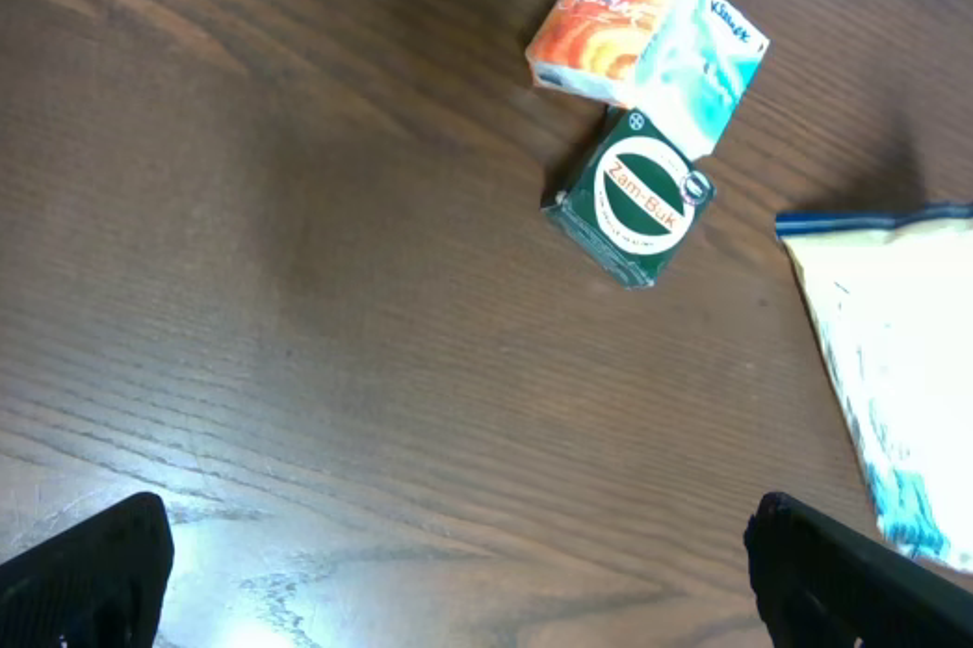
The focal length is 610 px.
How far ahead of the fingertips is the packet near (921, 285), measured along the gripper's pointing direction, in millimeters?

Roughly 223 mm.

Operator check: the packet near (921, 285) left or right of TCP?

Right, that's it.

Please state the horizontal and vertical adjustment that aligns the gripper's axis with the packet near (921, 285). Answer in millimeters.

Move the gripper 250 mm right and 53 mm down.

